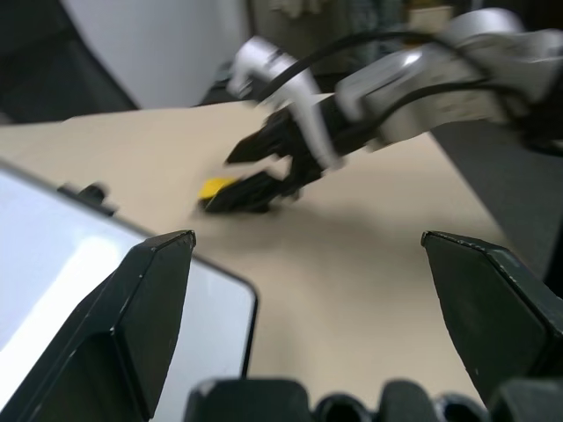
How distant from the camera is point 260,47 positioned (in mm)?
248

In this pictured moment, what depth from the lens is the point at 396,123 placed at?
0.835ft

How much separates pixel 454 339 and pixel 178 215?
301mm

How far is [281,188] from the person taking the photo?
302 mm

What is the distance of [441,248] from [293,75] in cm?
17.8

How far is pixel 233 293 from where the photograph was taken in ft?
0.713

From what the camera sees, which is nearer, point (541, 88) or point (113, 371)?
point (113, 371)

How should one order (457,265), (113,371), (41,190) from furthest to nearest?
(41,190)
(457,265)
(113,371)

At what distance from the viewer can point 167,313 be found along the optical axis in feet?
0.260

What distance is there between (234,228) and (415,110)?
181mm

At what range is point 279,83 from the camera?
235mm

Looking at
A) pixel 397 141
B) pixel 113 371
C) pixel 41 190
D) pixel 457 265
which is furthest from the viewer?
pixel 397 141

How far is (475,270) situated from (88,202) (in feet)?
0.674

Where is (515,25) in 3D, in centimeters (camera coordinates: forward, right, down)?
(21.6, 14.8, -11.9)

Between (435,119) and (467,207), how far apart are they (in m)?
0.111

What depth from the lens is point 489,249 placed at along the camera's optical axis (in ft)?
0.248

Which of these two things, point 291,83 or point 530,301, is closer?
point 530,301

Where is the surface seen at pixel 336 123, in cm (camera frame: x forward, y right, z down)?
(26.1, 4.1, -6.7)

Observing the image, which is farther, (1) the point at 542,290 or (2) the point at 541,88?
(2) the point at 541,88

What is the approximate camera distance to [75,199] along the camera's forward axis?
0.668ft

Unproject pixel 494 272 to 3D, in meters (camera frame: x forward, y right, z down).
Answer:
(0.071, 0.044, 0.012)

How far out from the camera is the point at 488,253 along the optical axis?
7.4cm
